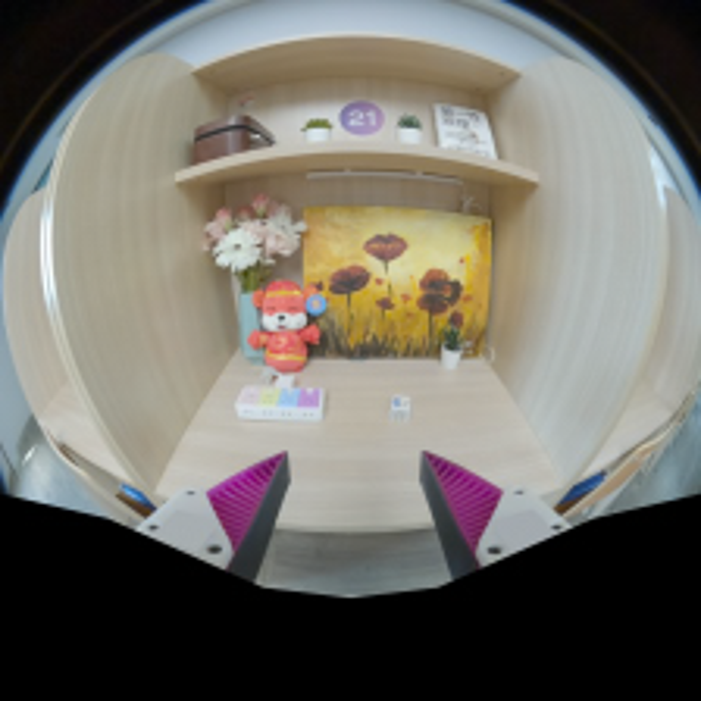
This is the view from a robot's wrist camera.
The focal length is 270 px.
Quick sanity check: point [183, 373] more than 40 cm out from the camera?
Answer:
Yes
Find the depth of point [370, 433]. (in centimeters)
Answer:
Its depth is about 51.2 cm.
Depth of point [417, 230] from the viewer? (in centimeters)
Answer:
Maybe 62.8 cm.
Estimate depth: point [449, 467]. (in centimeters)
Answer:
It's roughly 12.5 cm from the lens.
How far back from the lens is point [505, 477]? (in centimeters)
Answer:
38.9 cm, roughly.
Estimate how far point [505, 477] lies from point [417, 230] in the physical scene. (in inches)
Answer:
23.1 in or so.
